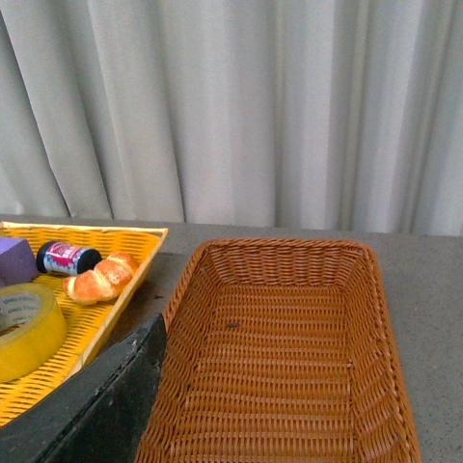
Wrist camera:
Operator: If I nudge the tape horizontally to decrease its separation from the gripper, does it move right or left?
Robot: right
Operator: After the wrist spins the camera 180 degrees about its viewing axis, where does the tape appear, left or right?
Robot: right
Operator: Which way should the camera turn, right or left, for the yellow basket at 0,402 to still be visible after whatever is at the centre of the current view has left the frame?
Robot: left
